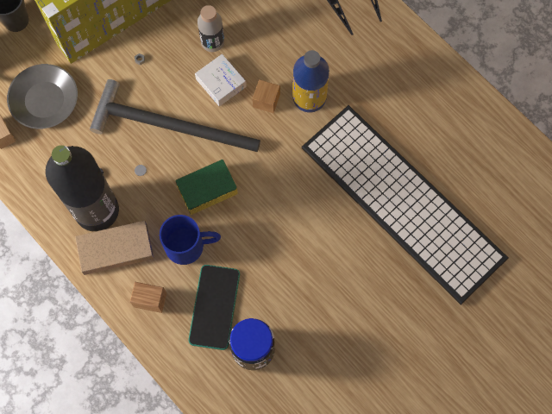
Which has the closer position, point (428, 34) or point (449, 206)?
point (449, 206)

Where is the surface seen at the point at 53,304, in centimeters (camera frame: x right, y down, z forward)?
(-56.5, 24.8, 240.5)

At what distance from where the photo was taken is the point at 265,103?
1869 mm

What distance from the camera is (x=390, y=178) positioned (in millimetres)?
1845

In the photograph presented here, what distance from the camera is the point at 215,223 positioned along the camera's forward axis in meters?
1.84

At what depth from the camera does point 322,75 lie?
1781 mm

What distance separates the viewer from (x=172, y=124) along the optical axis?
187.5 cm

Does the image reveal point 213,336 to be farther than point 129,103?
No

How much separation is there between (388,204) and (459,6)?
1.03 metres

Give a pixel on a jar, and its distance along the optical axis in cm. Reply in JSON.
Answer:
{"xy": [252, 344], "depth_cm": 165.7}

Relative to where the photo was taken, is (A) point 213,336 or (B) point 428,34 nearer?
(A) point 213,336

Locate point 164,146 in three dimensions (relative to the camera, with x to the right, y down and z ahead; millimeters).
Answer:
(-222, -121, 1887)

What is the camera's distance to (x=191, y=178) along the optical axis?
5.988 ft

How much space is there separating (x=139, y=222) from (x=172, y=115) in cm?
24.1

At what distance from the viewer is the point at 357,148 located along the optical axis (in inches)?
73.39

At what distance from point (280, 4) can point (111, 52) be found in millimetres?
364

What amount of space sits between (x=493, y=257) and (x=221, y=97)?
614 millimetres

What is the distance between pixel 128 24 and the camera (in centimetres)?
195.7
